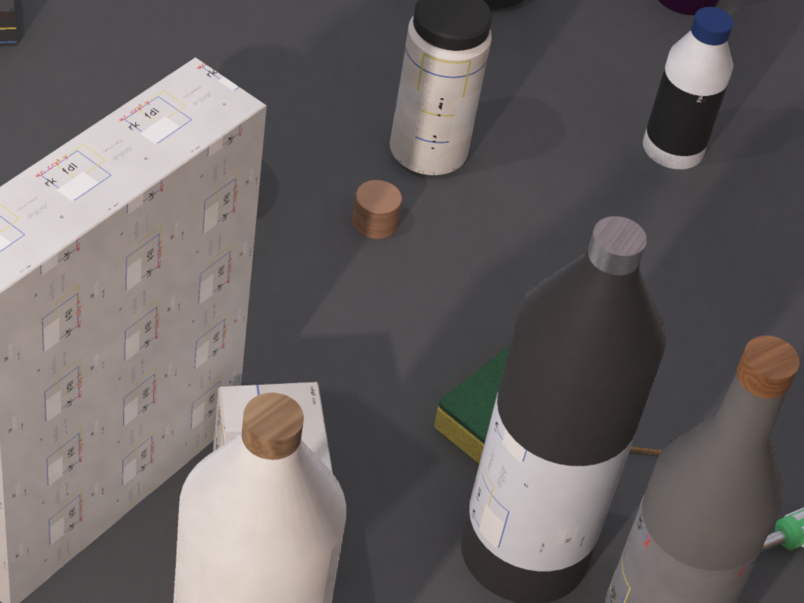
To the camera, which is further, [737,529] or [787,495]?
[787,495]

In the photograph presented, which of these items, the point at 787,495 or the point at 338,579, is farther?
the point at 787,495

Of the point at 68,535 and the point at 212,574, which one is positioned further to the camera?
the point at 68,535

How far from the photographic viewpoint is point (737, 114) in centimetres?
159.8

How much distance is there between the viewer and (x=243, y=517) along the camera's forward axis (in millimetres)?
957

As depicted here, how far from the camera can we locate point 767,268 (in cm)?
148.3

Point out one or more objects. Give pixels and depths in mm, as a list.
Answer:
- jar (440, 84): 1425 mm
- bottle (691, 92): 1482 mm

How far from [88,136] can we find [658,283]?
549mm

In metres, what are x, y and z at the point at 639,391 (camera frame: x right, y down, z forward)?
(0.138, 0.052, 1.099)

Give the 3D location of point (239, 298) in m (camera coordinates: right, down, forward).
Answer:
(-0.104, -0.002, 1.214)

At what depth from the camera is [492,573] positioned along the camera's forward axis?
4.072ft

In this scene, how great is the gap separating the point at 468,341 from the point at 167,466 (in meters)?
0.254

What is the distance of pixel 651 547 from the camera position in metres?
1.120

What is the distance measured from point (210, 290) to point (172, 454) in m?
0.146

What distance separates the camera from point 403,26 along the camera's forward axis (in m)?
1.620

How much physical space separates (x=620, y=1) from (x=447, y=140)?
0.973 ft

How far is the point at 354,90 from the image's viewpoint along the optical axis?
1.559m

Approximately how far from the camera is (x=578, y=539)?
1204mm
